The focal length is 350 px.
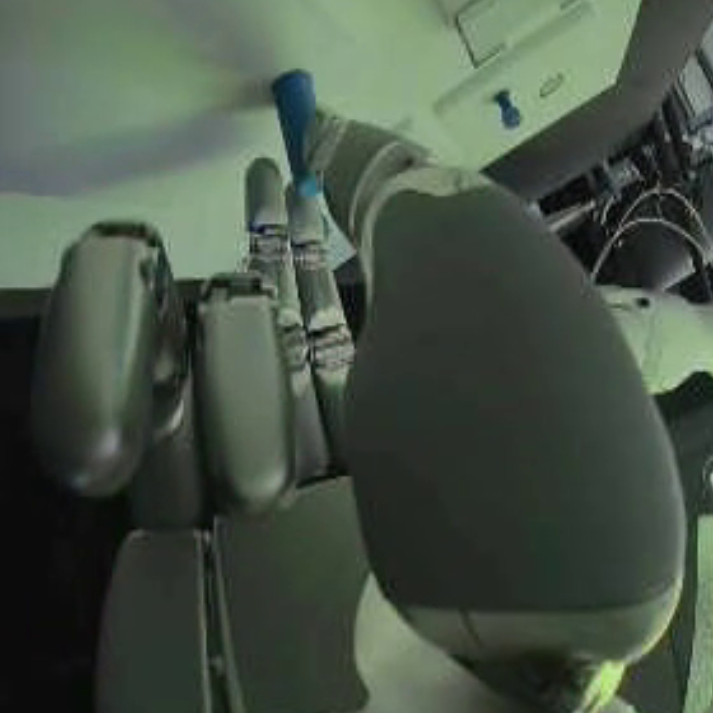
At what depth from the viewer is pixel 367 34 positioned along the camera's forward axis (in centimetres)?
11.6

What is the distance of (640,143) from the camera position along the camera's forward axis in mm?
483

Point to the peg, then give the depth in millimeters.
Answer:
(294,120), 109 millimeters

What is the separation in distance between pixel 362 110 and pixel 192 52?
97mm

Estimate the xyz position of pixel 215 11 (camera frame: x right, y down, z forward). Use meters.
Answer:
(-0.049, -0.086, 0.083)

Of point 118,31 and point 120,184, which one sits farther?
point 120,184

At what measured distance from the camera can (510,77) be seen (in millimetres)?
166

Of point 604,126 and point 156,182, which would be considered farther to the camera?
point 604,126

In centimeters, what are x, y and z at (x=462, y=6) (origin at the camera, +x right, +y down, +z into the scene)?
(3.9, -10.6, 9.8)

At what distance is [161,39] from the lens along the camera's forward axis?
8.3 cm

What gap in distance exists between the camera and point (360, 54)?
125 mm

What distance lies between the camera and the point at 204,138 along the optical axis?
13.5 cm

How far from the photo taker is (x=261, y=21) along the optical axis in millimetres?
93

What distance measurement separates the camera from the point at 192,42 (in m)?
0.089

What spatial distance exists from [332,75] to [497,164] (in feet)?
0.838

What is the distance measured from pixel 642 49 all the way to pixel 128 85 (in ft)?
1.234

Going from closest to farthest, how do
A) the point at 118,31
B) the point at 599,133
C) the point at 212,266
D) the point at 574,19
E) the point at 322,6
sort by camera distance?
the point at 118,31, the point at 322,6, the point at 574,19, the point at 212,266, the point at 599,133

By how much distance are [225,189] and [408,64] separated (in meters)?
0.114
